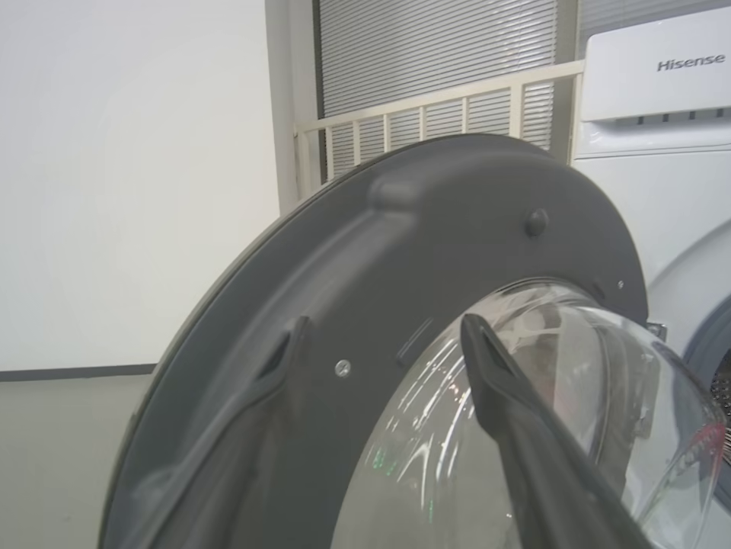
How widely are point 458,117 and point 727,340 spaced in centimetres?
91.4

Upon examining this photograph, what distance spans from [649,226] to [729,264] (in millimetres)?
78

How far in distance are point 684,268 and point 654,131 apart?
0.461ft

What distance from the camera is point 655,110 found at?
0.329 m

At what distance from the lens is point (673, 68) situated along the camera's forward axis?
31.7 cm

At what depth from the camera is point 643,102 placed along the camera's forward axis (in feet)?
1.099

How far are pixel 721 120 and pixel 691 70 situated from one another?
0.174 feet

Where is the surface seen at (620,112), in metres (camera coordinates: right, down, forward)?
(0.254, -0.161, 0.348)

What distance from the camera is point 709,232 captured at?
32.6cm

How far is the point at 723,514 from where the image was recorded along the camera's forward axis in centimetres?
36.3

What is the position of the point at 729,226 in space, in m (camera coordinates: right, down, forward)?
(0.344, -0.045, 0.321)

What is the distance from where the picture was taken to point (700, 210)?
0.326 m

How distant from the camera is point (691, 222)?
333 mm

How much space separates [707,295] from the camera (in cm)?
34.3

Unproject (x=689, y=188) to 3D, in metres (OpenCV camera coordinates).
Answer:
(0.308, -0.081, 0.327)

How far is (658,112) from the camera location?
0.328m
